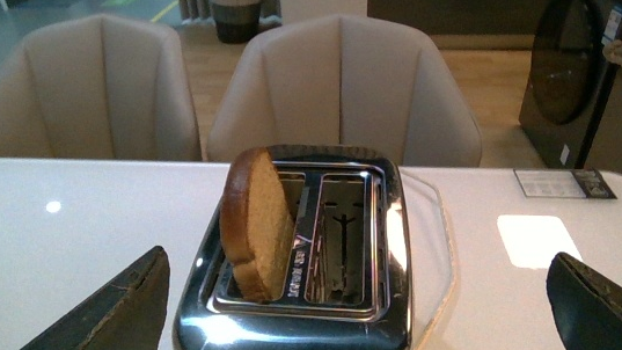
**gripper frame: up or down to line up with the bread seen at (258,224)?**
down

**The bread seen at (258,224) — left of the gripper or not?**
yes

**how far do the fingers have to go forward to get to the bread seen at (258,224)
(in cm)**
17.8 centimeters

